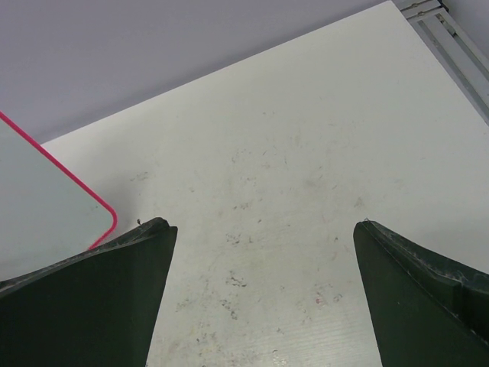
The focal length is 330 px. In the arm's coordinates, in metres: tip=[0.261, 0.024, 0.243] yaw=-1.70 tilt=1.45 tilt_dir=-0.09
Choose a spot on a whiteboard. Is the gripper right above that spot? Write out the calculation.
Whiteboard: at (27, 217)
Where the gripper would land: (347, 321)
Error right in the image ≈ -0.399 m
Error up in the image ≈ 0.141 m
Image right, in the arm's axes = (cos(yaw), sin(yaw)) = (cos(-1.70), sin(-1.70)) = (-0.129, -0.992)
Image up, in the arm's axes = (-sin(yaw), cos(yaw)) = (0.992, -0.129)
Move = error right × image right + error up × image up = -0.399 × (-0.129, -0.992) + 0.141 × (0.992, -0.129) = (0.191, 0.378) m
Goal = tip + move = (0.261, 0.024) + (0.191, 0.378) = (0.452, 0.402) m
Length of the move = √(0.191² + 0.378²) = 0.424 m
Lined up (within 0.02 m)? 0.424 ≥ 0.02, so no
